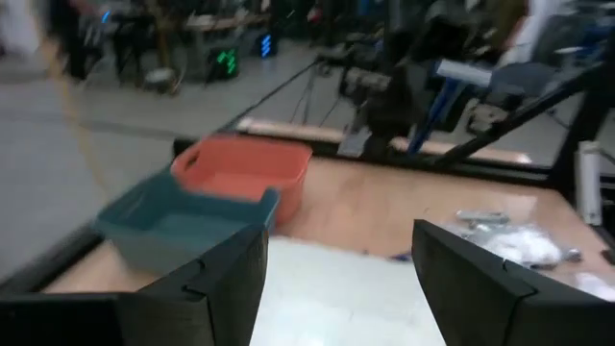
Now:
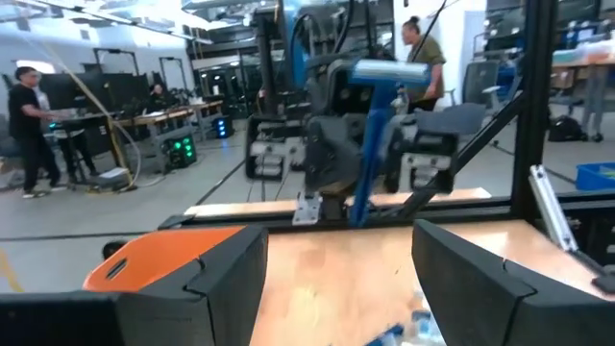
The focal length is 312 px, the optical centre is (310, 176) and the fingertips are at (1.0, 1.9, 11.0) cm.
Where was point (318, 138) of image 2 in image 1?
[393, 79]
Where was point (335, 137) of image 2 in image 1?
[414, 84]
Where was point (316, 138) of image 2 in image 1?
[391, 79]
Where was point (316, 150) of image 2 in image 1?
[391, 90]
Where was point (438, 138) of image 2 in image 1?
[503, 97]
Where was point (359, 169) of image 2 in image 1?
[424, 117]
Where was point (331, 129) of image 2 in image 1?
[413, 75]
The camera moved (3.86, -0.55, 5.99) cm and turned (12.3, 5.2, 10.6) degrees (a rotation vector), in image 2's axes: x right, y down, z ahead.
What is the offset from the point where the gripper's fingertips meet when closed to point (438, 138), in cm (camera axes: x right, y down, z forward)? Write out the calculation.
Same point in image 1: (503, 97)
Lens distortion: small, but the parallax is too slight for a reliable depth
Estimated depth ≈ 27.8 cm
Right of the camera = (x - centre x) × depth / focal length = (438 - 310) × 27.8 / 312 = 11.4 cm
Down from the camera = (y - centre y) × depth / focal length = (138 - 176) × 27.8 / 312 = -3.4 cm
From the fingertips = (right, down, depth) - fingertips = (11.4, -3.4, 27.8) - (1.0, 1.9, 11.0) = (10.4, -5.3, 16.8) cm
Would the fingertips close on that exact spot? no
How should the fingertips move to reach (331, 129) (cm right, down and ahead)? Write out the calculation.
Same point in image 1: (413, 75)
Lens distortion: small
Corrected for the turn = (413, 75) rotated by (-12.3, -5.2, -10.6) degrees = (366, 133)
Parallax in x = 366 - 331 = 35 px
Pixels from centre = 366 - 310 = 56 px
Depth = (focal length × move right - pixels from centre × move ahead) / parallax = (312 × 3.86 - 56 × 5.99) / 35 = (1204.32 - 335.44) / 35 = 868.88 / 35 = 24.8 cm
Right of the camera = (x - centre x) × depth / focal length = (331 - 310) × 24.8 / 312 = 1.7 cm
Down from the camera = (y - centre y) × depth / focal length = (129 - 176) × 24.8 / 312 = -3.7 cm
From the fingertips = (right, down, depth) - fingertips = (1.7, -3.7, 24.8) - (1.0, 1.9, 11.0) = (0.7, -5.6, 13.8) cm
Would the fingertips close on that exact spot? no
